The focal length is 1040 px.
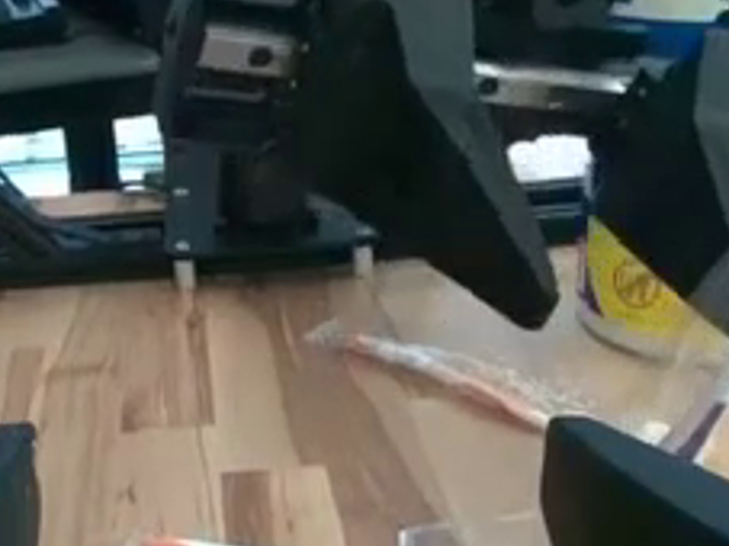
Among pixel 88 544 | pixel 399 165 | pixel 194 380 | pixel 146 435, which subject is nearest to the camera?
pixel 399 165

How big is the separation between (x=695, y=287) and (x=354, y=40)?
9.6cm

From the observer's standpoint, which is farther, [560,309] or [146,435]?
[560,309]

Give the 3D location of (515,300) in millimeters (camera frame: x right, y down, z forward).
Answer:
(30, 6, 218)

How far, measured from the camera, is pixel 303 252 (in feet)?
2.072

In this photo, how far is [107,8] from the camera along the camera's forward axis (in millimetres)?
1062

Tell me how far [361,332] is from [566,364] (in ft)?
0.348

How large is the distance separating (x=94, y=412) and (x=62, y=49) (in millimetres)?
614

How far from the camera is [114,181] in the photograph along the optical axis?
0.987 m

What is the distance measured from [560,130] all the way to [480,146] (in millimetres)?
69

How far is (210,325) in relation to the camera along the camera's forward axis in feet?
1.869

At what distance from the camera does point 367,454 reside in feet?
1.474

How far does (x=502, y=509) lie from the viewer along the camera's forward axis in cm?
41.4

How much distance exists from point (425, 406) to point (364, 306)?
115mm

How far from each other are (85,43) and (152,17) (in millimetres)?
87

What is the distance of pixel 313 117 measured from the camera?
0.817 ft

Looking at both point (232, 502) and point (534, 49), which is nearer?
point (534, 49)

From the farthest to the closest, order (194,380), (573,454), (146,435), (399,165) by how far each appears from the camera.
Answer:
(194,380), (146,435), (399,165), (573,454)

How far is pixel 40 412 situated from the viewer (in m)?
0.478

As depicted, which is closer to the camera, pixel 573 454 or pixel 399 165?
pixel 573 454

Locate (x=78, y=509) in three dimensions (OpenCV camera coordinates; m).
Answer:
(-0.115, 0.095, 0.408)

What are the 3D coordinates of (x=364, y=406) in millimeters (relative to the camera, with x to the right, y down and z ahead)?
(-2, 62, 488)

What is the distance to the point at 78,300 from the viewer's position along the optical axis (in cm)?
60.4
